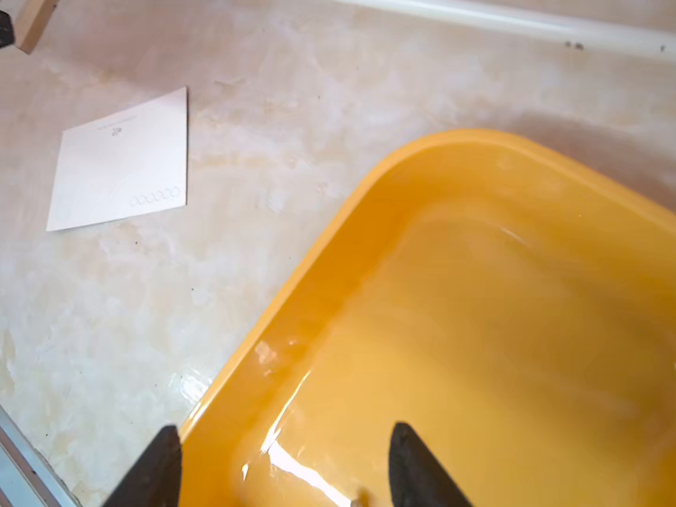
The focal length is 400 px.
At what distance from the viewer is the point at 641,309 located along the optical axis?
0.654ft

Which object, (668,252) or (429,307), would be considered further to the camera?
(429,307)

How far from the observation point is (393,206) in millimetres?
202

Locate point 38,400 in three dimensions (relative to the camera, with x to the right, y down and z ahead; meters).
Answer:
(-0.234, 0.107, 0.284)

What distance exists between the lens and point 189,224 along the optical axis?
0.27 m

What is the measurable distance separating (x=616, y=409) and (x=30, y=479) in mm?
368

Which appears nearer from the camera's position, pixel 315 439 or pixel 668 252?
pixel 668 252

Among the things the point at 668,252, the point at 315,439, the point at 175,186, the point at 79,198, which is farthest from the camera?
the point at 79,198

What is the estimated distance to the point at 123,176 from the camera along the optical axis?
30.0 cm

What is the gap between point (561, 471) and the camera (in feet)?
0.66

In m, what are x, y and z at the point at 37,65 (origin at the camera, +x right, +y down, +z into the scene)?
(-0.314, -0.183, 0.359)

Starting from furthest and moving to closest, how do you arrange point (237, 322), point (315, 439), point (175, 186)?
point (175, 186)
point (237, 322)
point (315, 439)

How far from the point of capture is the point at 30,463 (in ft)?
0.91

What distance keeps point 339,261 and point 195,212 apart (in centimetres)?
13.7

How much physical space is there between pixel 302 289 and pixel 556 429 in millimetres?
129

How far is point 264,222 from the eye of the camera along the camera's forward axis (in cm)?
26.0

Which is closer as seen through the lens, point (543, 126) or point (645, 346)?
point (645, 346)

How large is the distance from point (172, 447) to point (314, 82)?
23.7 centimetres

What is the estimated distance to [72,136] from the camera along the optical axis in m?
0.33

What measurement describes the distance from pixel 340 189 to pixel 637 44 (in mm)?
165

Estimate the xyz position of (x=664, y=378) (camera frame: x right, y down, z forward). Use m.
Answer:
(0.136, 0.049, 0.196)

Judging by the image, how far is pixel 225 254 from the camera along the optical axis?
0.863 ft

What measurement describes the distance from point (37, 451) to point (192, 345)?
153mm
